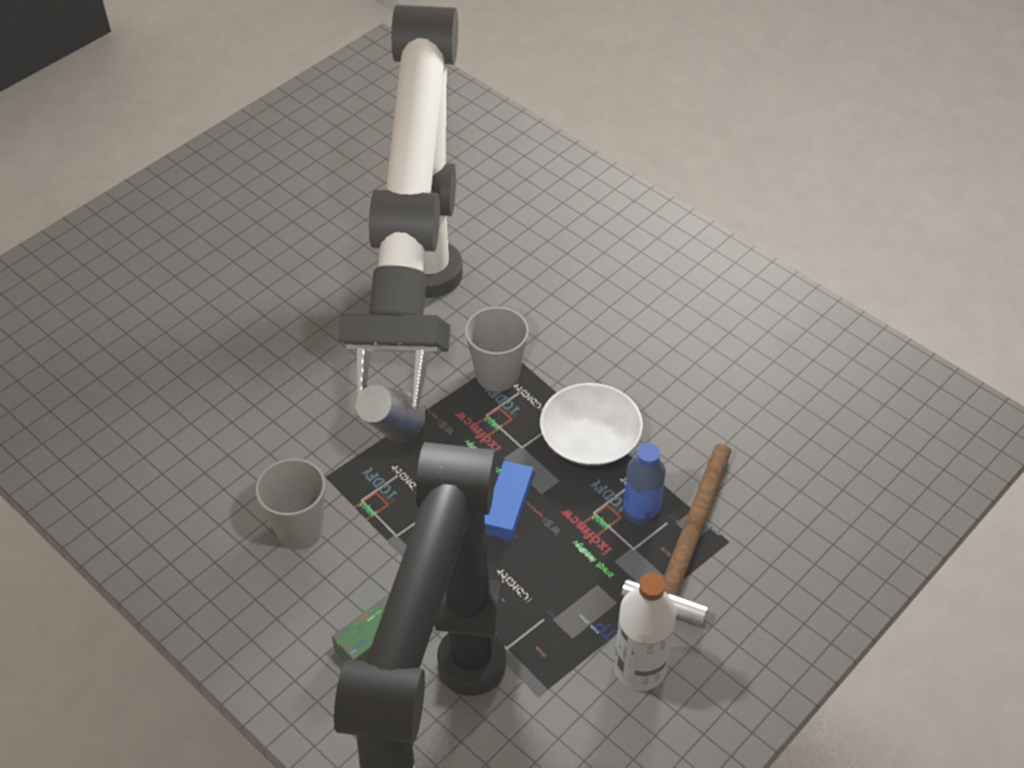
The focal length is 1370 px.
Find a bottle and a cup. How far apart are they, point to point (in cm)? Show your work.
Bottle: at (644, 634), depth ≈ 161.3 cm
Cup: at (497, 337), depth ≈ 203.6 cm
Offset in the image plane ≈ 40.4 cm
Depth offset = 203.6 - 161.3 = 42.3 cm
Distance = √(offset in the image plane² + depth offset²) = √(40.4² + 42.3²) = 58.5 cm
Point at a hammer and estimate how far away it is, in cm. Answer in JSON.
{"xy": [691, 539], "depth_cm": 183.4}
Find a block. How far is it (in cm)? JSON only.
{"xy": [508, 499], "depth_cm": 187.4}
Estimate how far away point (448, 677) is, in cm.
169.7
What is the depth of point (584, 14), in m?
3.870
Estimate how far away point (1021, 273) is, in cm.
322.4
